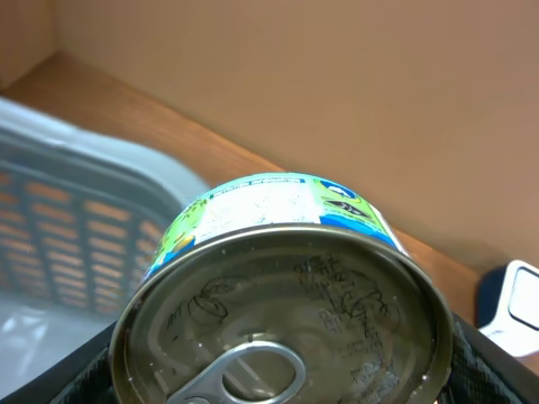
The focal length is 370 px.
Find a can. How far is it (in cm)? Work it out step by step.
Pixel: (286, 310)
Opposite edges: (139, 288), (434, 288)
Apparent size = 434 - 139 = 295 px
True size ~ 5.8 cm
Distance from the camera = focal length * true size / apparent size = 370 * 5.8 / 295 = 7.3 cm
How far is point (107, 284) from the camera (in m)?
0.307
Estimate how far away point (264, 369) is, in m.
0.079
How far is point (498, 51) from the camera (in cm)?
38.2
